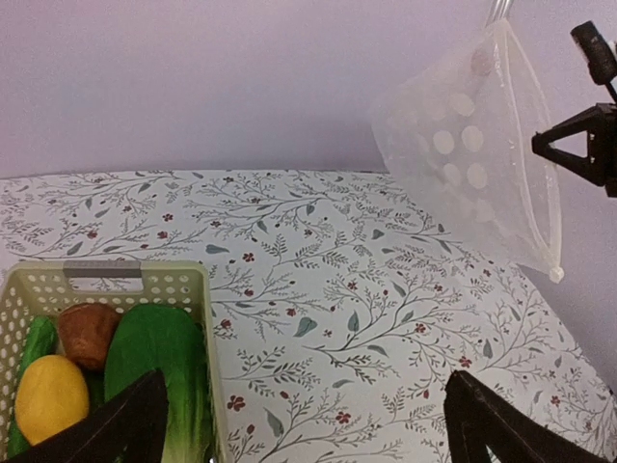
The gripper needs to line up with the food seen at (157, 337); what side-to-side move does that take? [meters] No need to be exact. left 0.12 metres
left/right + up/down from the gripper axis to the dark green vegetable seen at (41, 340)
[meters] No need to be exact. left 0.26 metres, down 0.11 metres
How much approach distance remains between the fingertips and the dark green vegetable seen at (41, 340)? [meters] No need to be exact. about 0.10 metres
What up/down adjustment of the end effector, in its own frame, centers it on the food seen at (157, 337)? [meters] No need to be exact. down 0.09 metres
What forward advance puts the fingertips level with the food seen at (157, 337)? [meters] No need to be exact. about 0.11 metres
